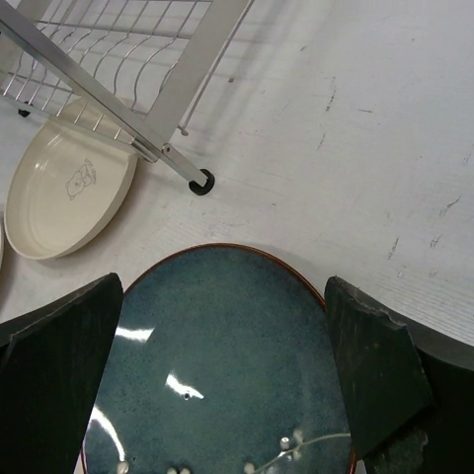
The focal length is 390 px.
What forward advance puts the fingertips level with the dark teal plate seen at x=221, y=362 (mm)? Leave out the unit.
25
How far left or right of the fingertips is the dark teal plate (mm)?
6 to the left
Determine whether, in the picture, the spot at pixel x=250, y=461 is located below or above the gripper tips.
below
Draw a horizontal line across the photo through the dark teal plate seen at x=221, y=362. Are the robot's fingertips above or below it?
above
